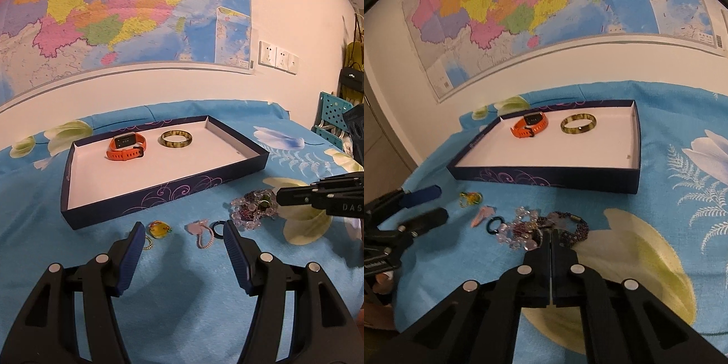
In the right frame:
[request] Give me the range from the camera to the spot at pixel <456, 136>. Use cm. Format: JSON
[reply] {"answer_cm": 49.5}
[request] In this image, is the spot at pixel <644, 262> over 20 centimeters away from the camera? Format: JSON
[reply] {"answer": false}
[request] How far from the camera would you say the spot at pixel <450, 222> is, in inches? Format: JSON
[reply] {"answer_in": 8.2}
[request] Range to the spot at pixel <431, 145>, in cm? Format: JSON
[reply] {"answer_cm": 87.2}
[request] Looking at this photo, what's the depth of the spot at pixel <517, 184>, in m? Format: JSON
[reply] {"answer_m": 0.217}
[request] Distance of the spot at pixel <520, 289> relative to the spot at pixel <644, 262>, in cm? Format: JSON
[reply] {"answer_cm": 9.3}
